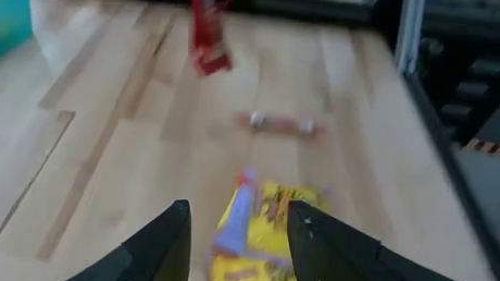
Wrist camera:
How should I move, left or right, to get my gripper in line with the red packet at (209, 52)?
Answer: Left
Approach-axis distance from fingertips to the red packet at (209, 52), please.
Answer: Around 18.6 cm
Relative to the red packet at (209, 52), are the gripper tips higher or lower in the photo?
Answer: Lower
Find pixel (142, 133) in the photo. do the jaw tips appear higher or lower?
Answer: Lower
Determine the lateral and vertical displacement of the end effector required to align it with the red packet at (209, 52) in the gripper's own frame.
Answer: Left 1.0 cm / up 3.5 cm
